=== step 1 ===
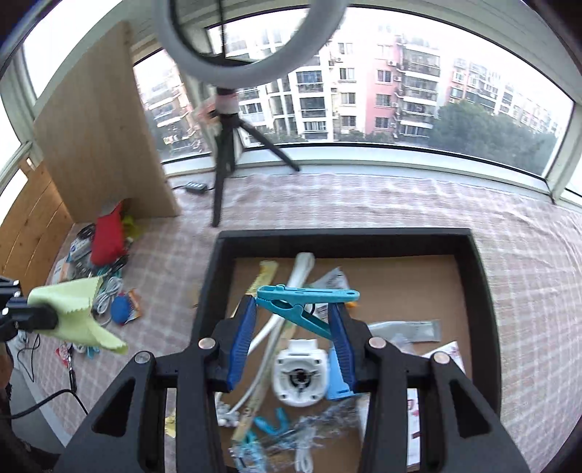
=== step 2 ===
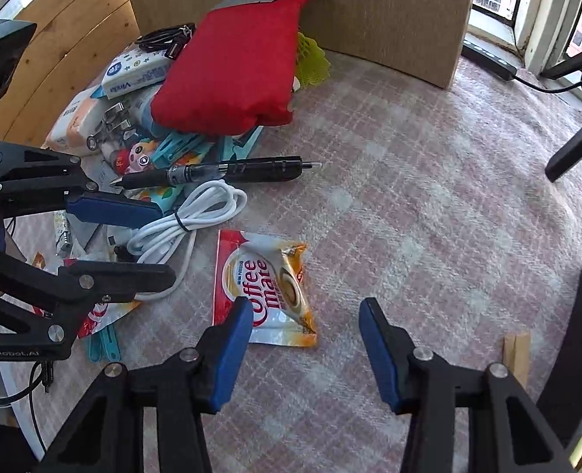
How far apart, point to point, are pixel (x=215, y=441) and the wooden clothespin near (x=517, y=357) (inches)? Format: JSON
{"result_in": 6.6}

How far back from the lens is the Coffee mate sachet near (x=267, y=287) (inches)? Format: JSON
{"result_in": 5.6}

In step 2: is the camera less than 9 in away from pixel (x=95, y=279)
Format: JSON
{"result": true}

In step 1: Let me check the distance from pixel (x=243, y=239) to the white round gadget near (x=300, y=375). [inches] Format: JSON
{"result_in": 7.1}

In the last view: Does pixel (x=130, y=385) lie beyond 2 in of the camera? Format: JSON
{"result": true}

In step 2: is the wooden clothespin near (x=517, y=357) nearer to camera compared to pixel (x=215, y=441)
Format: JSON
{"result": true}

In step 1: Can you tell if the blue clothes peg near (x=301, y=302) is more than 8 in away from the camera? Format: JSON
{"result": false}

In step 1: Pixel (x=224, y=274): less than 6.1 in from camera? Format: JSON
{"result": false}

